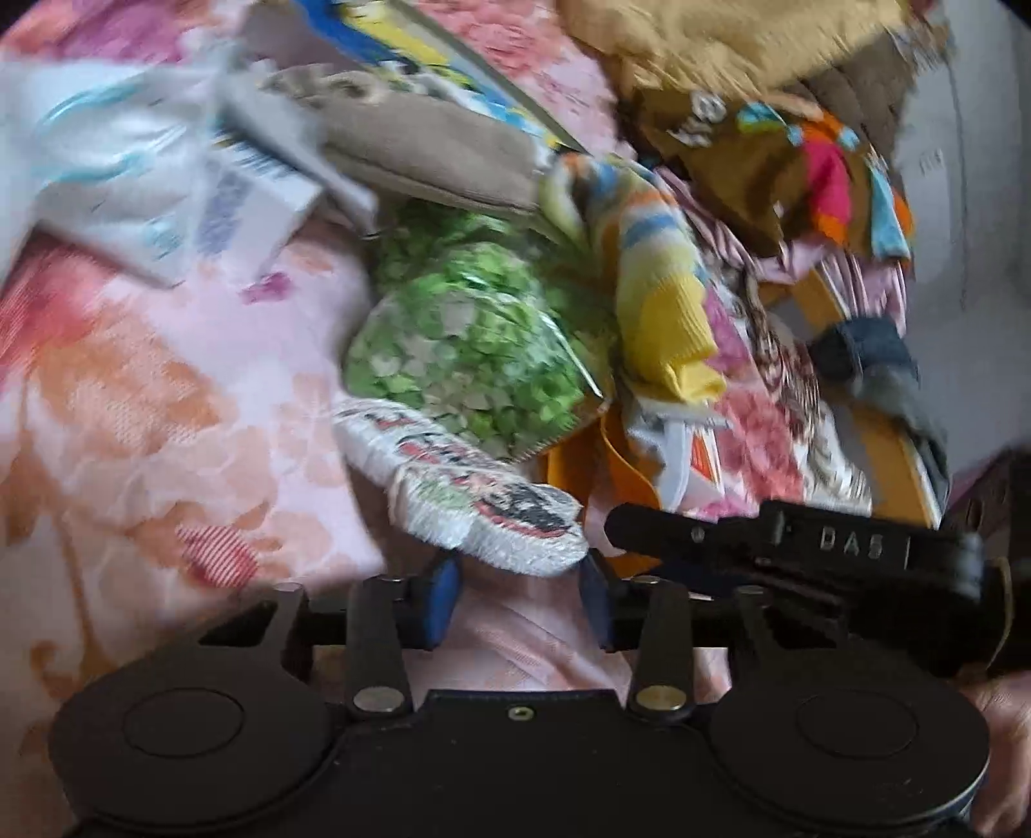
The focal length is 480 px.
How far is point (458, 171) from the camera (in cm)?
15.9
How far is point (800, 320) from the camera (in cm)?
58.9
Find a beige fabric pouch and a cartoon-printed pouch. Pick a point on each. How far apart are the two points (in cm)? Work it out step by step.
Beige fabric pouch: pixel (424, 161), depth ≈ 15.6 cm
Cartoon-printed pouch: pixel (461, 496), depth ≈ 13.6 cm
Difference across the image ≈ 12.3 cm
Depth difference = 15.6 − 13.6 = 2.0 cm
Total distance = √(difference across the image² + depth difference²) = √(12.3² + 2.0²) = 12.5 cm
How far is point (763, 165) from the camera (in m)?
0.53
